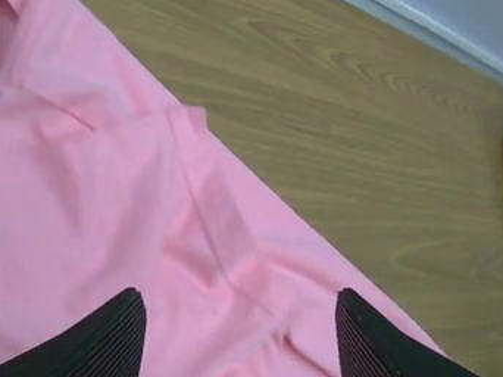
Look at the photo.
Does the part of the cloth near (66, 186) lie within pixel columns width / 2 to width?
no
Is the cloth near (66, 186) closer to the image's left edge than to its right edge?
yes
